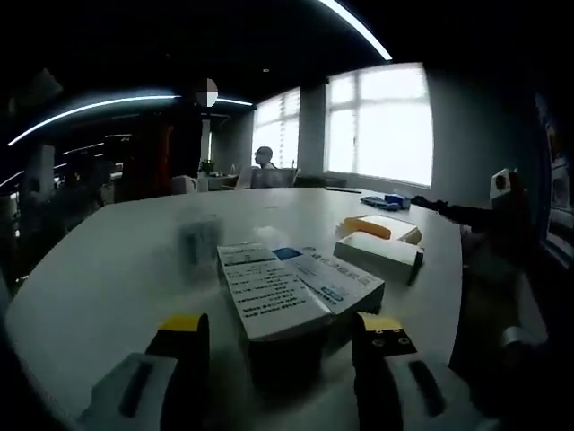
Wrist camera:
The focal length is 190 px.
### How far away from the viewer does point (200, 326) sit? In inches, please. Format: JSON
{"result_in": 3.4}

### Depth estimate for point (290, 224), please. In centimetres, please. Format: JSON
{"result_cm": 46.3}

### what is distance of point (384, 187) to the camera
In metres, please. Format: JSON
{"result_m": 2.338}

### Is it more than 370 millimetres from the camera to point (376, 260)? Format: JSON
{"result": false}

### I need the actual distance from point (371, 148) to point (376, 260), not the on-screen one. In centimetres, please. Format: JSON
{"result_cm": 272.1}

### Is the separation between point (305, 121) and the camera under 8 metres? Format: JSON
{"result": true}

